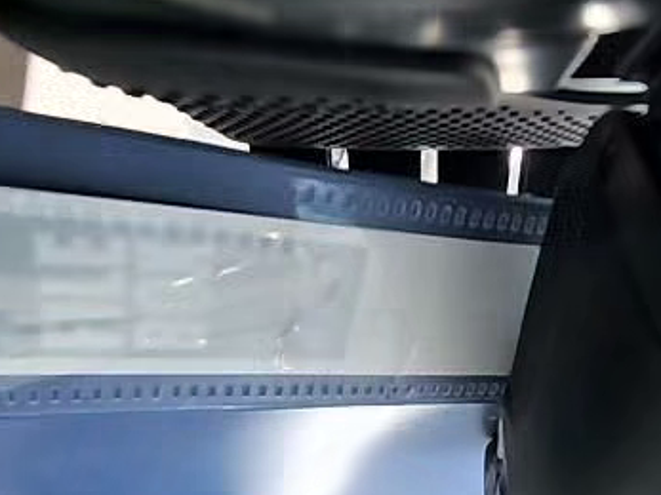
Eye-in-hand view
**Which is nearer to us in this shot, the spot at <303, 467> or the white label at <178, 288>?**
The white label at <178, 288>

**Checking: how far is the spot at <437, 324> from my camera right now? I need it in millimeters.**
82mm

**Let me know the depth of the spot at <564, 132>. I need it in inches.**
2.9in

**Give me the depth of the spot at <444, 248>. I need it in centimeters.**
7.5cm

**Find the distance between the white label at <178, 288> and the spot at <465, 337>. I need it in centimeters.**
4.1cm

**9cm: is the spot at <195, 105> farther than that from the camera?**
No

